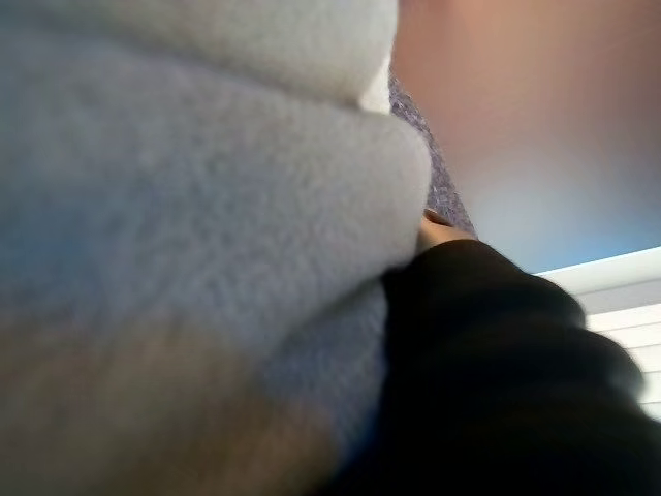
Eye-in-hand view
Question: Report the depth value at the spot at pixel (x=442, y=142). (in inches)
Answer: 25.9

